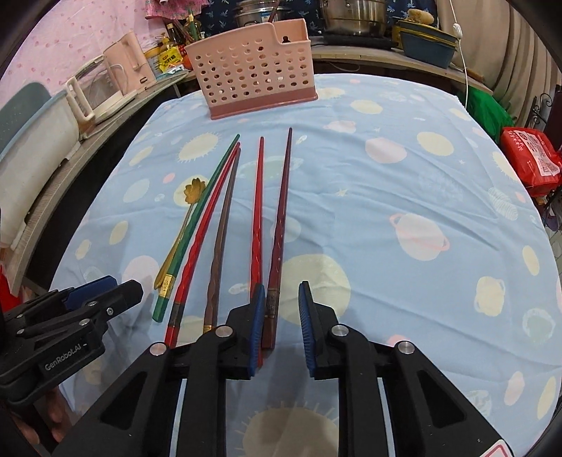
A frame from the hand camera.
Find the distance between the spot at column 144, row 155 and the spot at column 307, row 274.
[A] 0.751 m [B] 0.352 m
[B] 0.352 m
Say how much deeper the spot at column 144, row 155 sits than the spot at column 348, row 109.
[A] 0.066 m [B] 0.101 m [C] 0.043 m [D] 0.156 m
[C] 0.043 m
Distance of the spot at column 313, row 279 from the lens?
[A] 0.076 m [B] 0.143 m
[B] 0.143 m
Does the spot at column 161, row 92 appear closer to the camera than the spot at column 307, row 274 in this picture?
[A] Yes [B] No
[B] No
distance from camera to the spot at column 322, row 309?
[A] 0.095 m [B] 0.017 m [C] 0.030 m [D] 0.053 m
[A] 0.095 m
Checking: how far is the spot at column 222, row 309 from my camera right now?
[A] 0.141 m [B] 0.257 m
[A] 0.141 m
